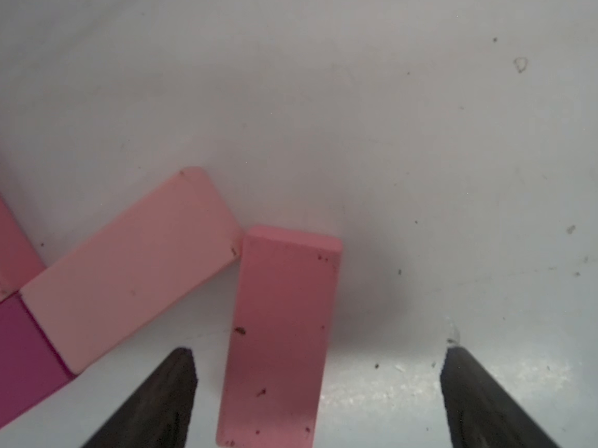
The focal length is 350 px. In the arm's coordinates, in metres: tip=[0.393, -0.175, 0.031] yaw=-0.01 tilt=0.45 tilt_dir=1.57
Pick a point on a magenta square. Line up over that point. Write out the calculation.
Magenta square: pixel (5, 359)
Where the gripper would land: (321, 363)
Gap right in the image ≈ -0.093 m
Gap up in the image ≈ -0.001 m
Image right, in the arm's axes = (cos(yaw), sin(yaw)) = (cos(-0.01), sin(-0.01)) = (1.000, -0.010)
Image up, in the arm's axes = (-sin(yaw), cos(yaw)) = (0.010, 1.000)
Move = gap right · image right + gap up · image up = -0.093 · (1.000, -0.010) + (-0.001) · (0.010, 1.000) = (-0.093, 0.000) m
Target = tip + move = (0.393, -0.175) + (-0.093, 0.000) = (0.300, -0.175) m
Distance to move = √((-0.093)² + 0.000²) = 0.093 m
Lined up before moving (within 0.02 m)? 0.093 ≥ 0.02, so no
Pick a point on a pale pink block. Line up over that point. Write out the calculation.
Pale pink block: pixel (134, 267)
Where the gripper would land: (321, 363)
Gap right in the image ≈ -0.053 m
Gap up in the image ≈ 0.024 m
Image right, in the arm's axes = (cos(yaw), sin(yaw)) = (cos(-0.01), sin(-0.01)) = (1.000, -0.010)
Image up, in the arm's axes = (-sin(yaw), cos(yaw)) = (0.010, 1.000)
Move = gap right · image right + gap up · image up = -0.053 · (1.000, -0.010) + 0.024 · (0.010, 1.000) = (-0.053, 0.025) m
Target = tip + move = (0.393, -0.175) + (-0.053, 0.025) = (0.340, -0.150) m
Distance to move = √((-0.053)² + 0.025²) = 0.059 m
Lined up before moving (within 0.02 m)? 0.059 ≥ 0.02, so no
